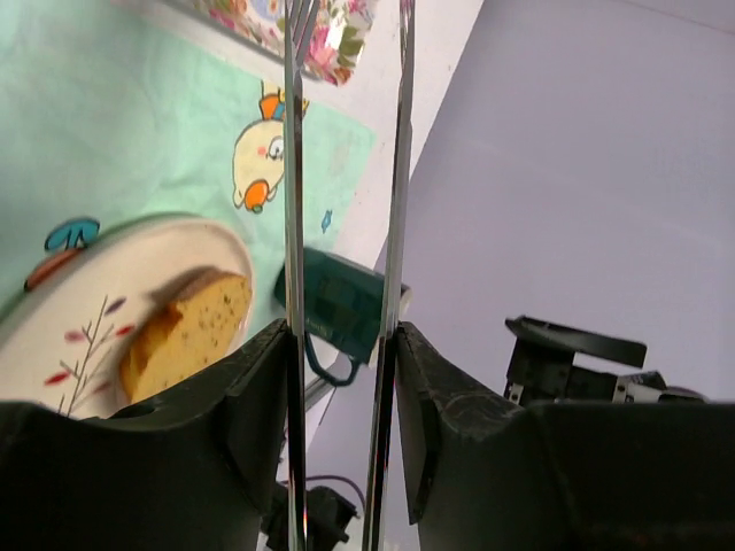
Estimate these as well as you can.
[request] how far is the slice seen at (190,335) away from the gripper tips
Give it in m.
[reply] 0.151 m
